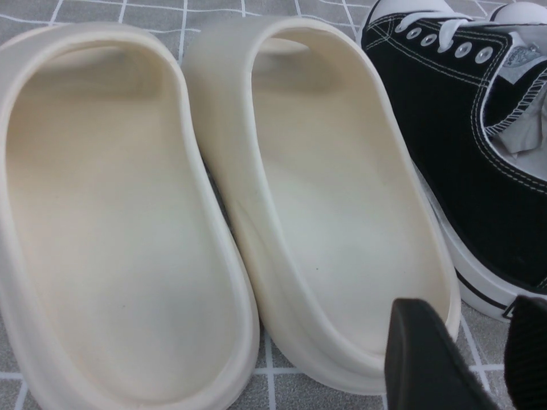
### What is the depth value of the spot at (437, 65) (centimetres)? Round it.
about 29 cm

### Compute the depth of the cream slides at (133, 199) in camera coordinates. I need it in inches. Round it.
about 10 in

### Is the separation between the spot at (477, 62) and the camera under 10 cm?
no

